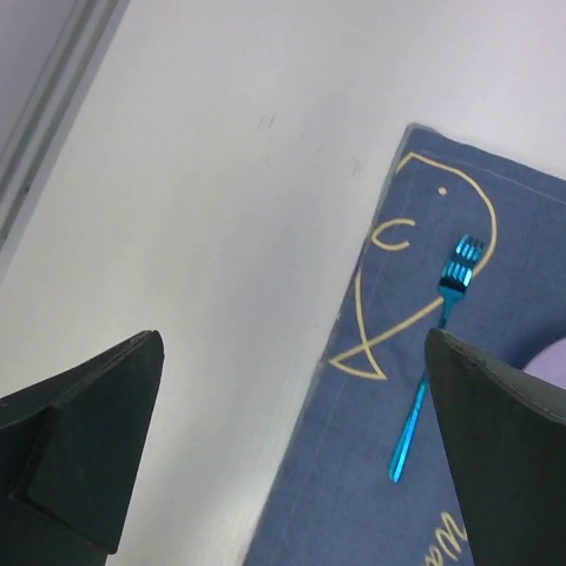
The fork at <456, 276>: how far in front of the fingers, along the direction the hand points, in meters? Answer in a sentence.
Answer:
Along the gripper's pointing direction, the fork at <456, 276> lies ahead of the fingertips by 0.184 m.
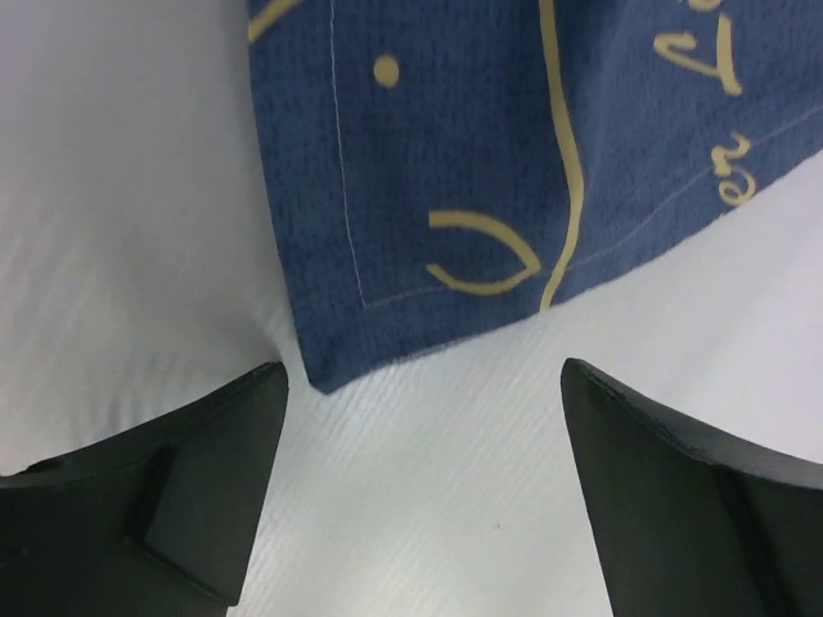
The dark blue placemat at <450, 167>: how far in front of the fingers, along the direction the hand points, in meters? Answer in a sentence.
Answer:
Along the gripper's pointing direction, the dark blue placemat at <450, 167> lies ahead of the fingertips by 0.033 m.
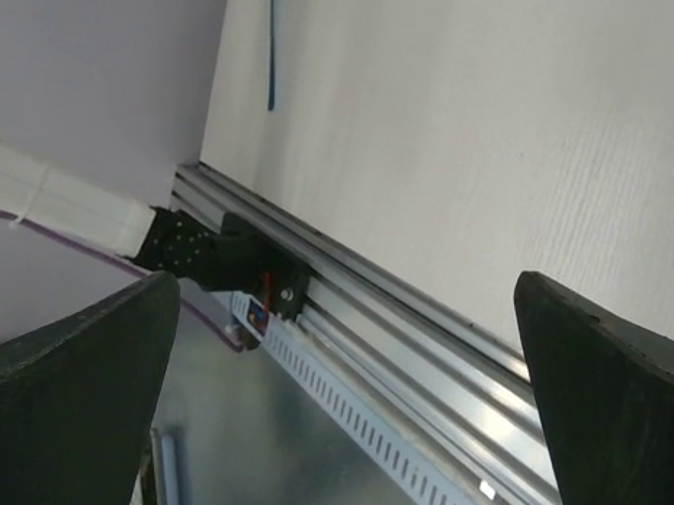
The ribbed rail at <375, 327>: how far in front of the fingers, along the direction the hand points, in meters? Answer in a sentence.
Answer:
Along the gripper's pointing direction, the ribbed rail at <375, 327> lies ahead of the fingertips by 0.156 m.
